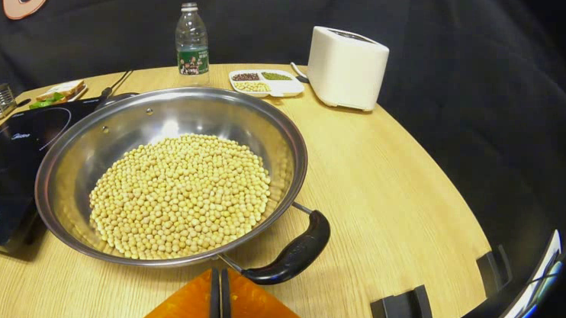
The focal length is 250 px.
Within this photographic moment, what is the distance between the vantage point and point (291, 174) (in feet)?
0.705

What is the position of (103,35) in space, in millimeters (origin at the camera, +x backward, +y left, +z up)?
(-508, 513, 455)

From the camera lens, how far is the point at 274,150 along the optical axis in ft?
0.855

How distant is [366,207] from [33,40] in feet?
3.436

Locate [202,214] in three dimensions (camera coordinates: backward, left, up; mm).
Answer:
(-211, 73, -59)

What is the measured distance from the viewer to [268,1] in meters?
0.603

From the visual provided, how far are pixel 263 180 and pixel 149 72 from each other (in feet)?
1.789

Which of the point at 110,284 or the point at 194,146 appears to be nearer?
the point at 110,284

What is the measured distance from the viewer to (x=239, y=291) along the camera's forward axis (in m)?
0.108

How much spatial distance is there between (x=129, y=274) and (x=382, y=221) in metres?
0.263

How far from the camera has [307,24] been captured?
676 mm

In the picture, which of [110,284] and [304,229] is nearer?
[110,284]

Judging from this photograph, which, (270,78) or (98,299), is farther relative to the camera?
(270,78)

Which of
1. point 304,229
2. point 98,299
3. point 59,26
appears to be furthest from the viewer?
point 59,26

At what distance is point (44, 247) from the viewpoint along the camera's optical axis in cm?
14.0

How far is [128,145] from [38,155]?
129 mm

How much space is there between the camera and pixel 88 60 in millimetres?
539

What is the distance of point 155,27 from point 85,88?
0.301 m

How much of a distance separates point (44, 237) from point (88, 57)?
713 mm

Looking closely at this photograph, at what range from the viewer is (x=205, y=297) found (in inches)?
3.89

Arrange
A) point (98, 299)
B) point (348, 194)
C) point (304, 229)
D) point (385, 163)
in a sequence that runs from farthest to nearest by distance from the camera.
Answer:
point (385, 163) → point (348, 194) → point (304, 229) → point (98, 299)

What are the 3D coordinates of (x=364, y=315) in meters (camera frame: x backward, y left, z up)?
(-0.162, -0.083, -0.147)

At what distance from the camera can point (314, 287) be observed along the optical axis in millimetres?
181
